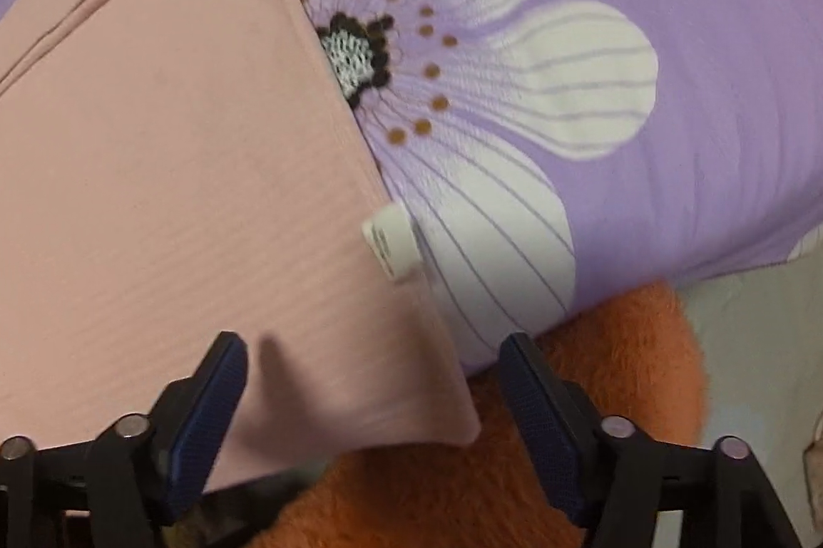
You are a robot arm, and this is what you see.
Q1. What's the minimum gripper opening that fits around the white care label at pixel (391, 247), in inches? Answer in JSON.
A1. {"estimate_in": 0.5}

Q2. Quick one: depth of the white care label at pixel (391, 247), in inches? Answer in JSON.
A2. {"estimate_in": 5.0}

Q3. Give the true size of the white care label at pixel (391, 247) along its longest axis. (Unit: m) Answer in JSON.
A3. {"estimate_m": 0.021}

